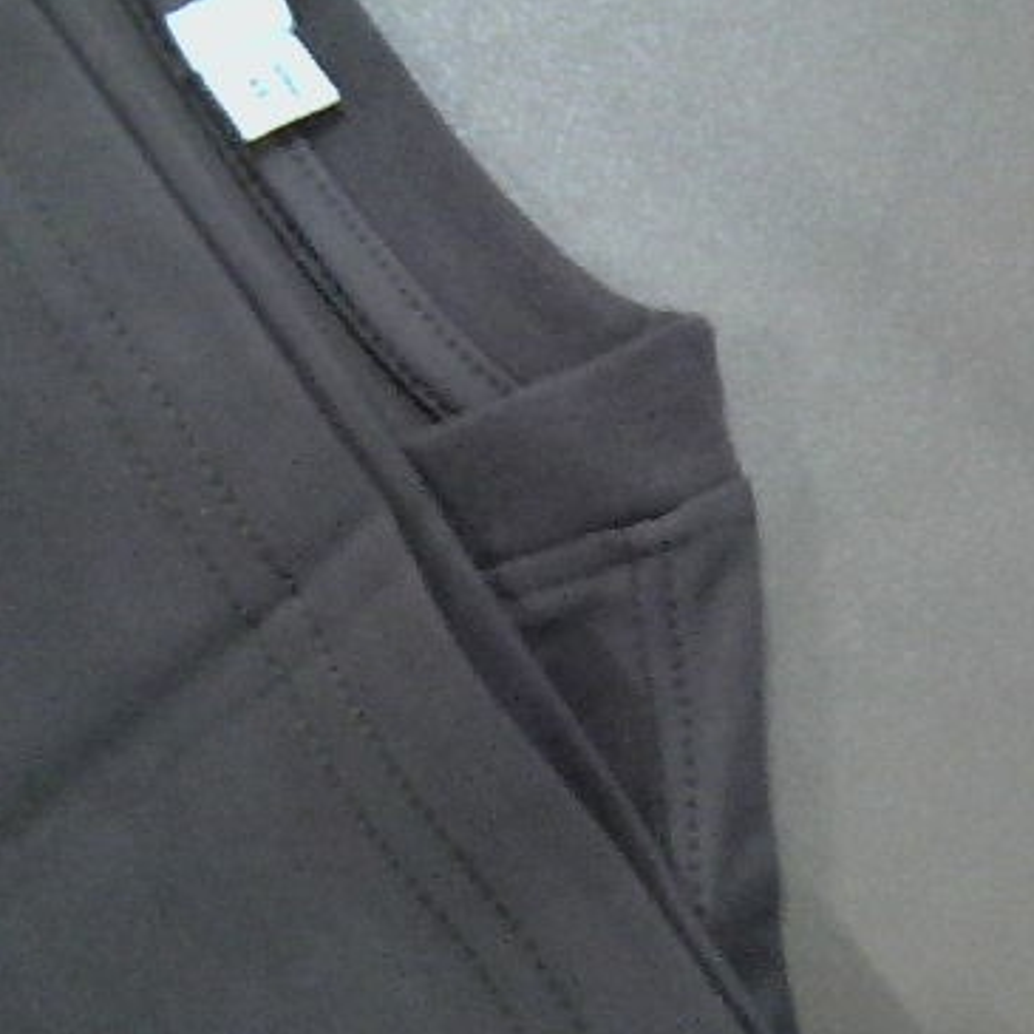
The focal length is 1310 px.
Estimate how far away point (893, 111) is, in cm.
15.0
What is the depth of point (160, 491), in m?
0.146
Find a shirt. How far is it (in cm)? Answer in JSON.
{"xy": [21, 800], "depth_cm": 14.4}
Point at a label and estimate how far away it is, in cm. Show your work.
Position in the image: (256, 58)
Edges: (201, 86), (295, 33)
Size in the image = sqrt((295 - 201)^2 + (86 - 33)^2) = 108 px
Actual size ≈ 1.2 cm
Distance from the camera = focal length * actual size / size in the image = 1310 * 1.2 / 108 = 14.6 cm
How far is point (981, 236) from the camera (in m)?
0.149
